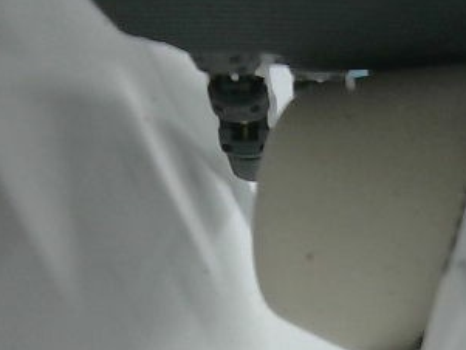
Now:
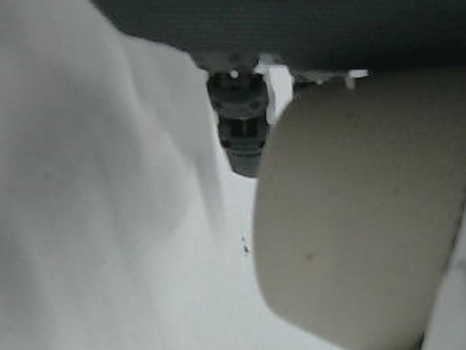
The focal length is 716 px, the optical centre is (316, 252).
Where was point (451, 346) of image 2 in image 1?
moved
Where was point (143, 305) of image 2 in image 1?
out of view
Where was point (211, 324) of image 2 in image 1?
out of view
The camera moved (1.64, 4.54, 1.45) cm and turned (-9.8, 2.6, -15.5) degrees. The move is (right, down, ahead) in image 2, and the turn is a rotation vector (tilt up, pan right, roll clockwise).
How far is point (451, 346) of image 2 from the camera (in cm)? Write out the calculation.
In image 1: it moved, so can't triangulate
Depth: about 8.6 cm
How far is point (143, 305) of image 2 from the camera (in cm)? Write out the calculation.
In image 1: out of view, so can't triangulate
Depth: about 22.9 cm
